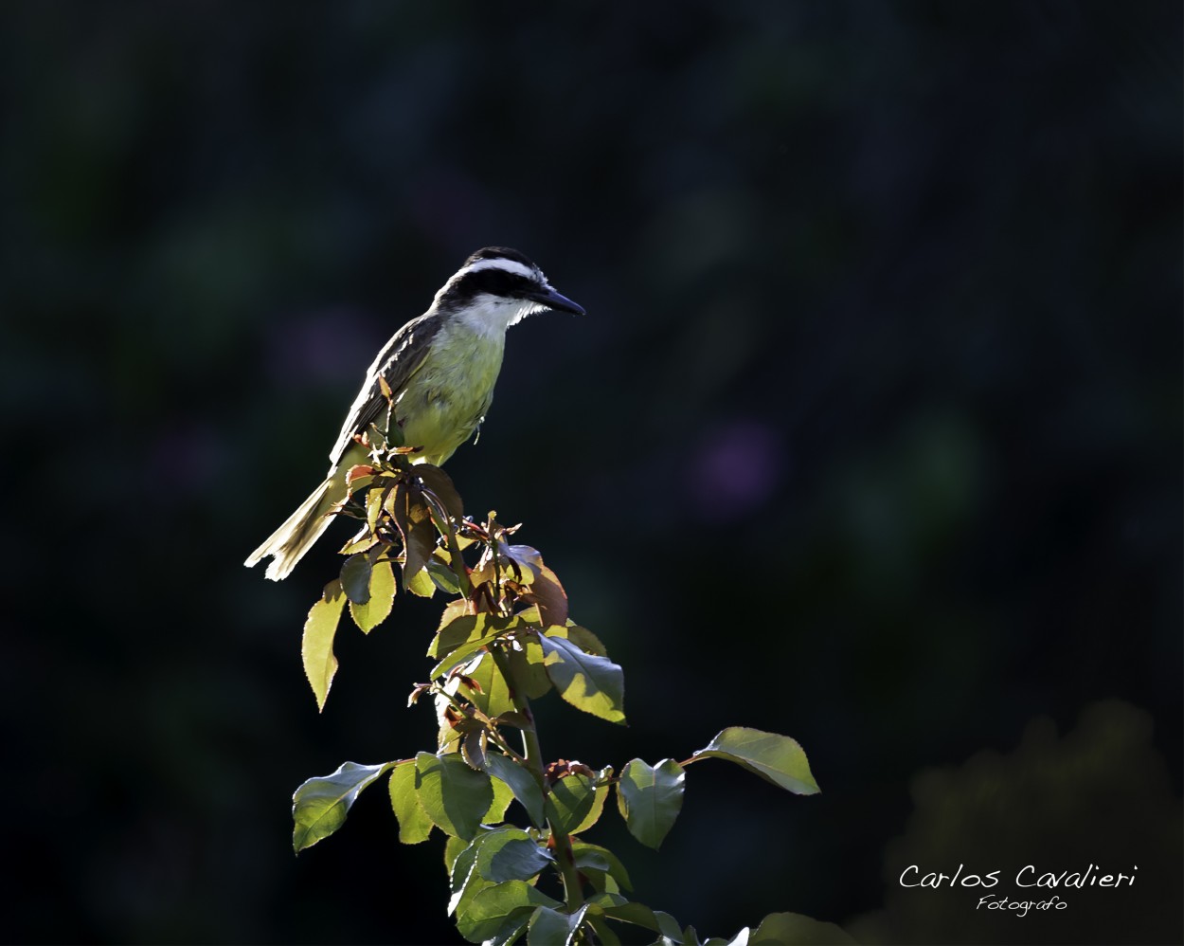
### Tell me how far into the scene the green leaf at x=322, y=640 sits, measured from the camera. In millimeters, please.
1102 millimeters

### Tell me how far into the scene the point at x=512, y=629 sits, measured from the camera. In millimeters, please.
1055 millimeters

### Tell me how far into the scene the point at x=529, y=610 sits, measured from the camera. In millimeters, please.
1064 millimeters

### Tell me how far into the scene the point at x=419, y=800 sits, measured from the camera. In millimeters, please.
1044 millimeters

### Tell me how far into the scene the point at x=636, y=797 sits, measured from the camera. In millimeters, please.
1004 millimeters

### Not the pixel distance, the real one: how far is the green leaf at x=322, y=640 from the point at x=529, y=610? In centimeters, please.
10.5 centimeters

